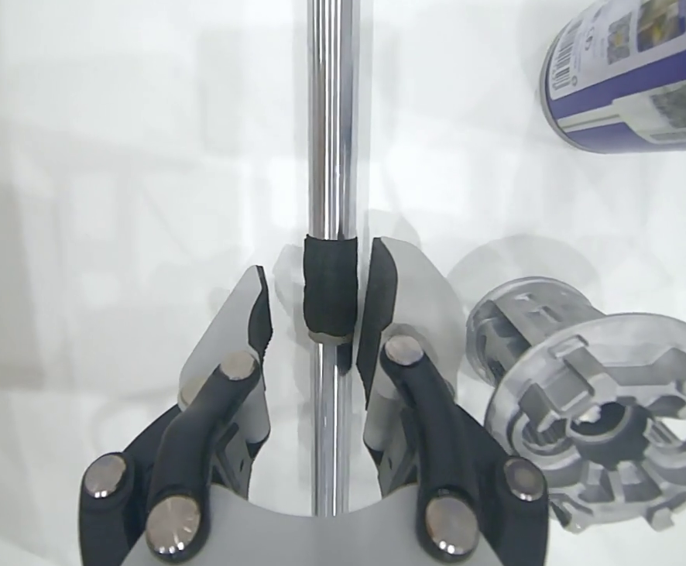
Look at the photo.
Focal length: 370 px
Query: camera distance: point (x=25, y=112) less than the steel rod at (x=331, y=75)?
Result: no
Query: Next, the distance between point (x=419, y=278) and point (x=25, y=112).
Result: ~16.4 cm
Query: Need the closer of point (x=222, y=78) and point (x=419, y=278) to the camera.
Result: point (x=419, y=278)
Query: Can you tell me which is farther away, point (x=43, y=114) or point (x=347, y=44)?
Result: point (x=43, y=114)
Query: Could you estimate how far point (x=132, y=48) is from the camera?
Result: ~12.4 cm
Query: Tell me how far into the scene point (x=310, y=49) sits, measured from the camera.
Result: ~11.2 cm
